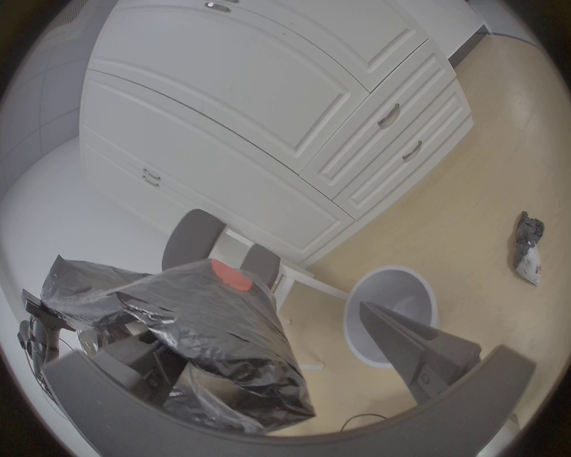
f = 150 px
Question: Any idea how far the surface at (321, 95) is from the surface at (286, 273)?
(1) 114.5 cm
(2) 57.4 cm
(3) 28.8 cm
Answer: 2

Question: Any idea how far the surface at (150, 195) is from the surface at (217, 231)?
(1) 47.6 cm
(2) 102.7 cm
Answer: 1

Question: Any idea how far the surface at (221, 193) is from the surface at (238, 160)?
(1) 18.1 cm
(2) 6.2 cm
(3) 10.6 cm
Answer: 1

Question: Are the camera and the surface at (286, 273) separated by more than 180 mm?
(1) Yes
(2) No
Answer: 1

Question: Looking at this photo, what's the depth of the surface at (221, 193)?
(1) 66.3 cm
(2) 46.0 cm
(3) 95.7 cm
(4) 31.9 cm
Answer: 1

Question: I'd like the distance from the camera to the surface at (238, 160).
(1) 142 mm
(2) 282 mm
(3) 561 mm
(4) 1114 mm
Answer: 3

